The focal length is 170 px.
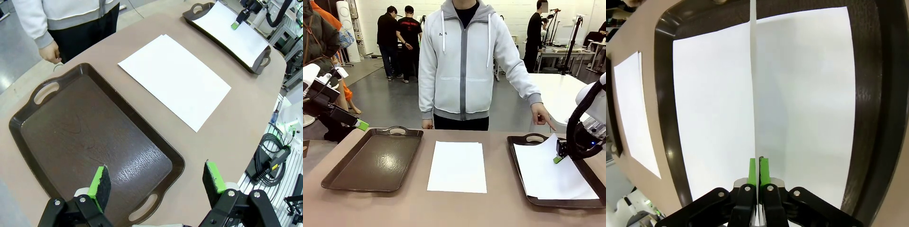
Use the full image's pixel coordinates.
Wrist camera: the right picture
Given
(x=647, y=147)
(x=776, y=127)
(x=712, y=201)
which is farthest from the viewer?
(x=647, y=147)

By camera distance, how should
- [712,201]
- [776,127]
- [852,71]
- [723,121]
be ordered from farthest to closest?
1. [723,121]
2. [776,127]
3. [852,71]
4. [712,201]

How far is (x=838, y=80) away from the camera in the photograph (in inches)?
4.94

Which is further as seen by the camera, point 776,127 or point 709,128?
point 709,128

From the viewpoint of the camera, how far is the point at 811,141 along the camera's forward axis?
5.86 inches

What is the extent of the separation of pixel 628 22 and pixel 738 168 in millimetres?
450

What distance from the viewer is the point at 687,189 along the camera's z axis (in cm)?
26.8

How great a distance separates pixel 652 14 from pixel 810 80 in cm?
30.9

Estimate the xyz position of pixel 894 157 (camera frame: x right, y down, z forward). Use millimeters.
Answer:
(107, 31, 101)

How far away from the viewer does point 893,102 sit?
10.2cm

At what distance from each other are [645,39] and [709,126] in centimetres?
23.6

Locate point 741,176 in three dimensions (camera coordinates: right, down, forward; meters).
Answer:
(-0.021, 0.073, 0.203)

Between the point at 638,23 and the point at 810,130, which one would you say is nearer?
the point at 810,130

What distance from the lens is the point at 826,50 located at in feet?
0.406

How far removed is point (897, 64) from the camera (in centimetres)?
9.4

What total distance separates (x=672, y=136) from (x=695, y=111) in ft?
0.218

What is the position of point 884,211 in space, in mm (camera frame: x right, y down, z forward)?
(134, 99, 127)

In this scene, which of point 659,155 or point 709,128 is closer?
point 709,128

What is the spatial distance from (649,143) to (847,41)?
0.409 meters

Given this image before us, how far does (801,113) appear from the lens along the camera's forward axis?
14.8 centimetres

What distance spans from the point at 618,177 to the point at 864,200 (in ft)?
16.471

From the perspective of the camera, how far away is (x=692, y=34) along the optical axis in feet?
0.617

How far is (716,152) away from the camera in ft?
0.698
